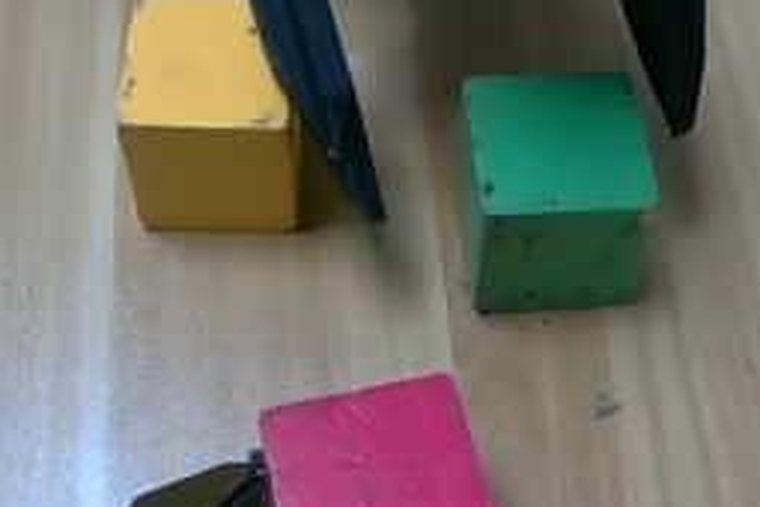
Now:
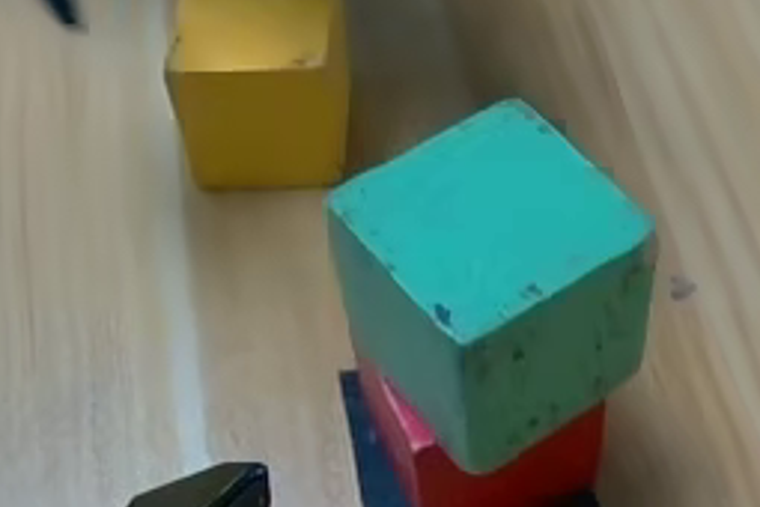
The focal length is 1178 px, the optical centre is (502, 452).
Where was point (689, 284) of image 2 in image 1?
[615, 403]
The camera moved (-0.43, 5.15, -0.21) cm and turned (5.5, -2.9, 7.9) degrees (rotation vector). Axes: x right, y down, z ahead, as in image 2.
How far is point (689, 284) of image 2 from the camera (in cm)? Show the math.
In image 1: (615, 403)
Lens distortion: small
With the camera's turn undone = (615, 403) rotated by (-5.5, 2.9, -7.9) degrees = (675, 497)
Parallax in y = 497 - 284 = 213 px
Pixels from centre = 497 - 452 = 45 px
Depth = (focal length · move down - pixels from centre · move ahead) / parallax = (1178 · 5.15 - 45 · (-0.21)) / 213 = (6066.7 - (-9.45)) / 213 = 6076.15 / 213 = 28.5 cm
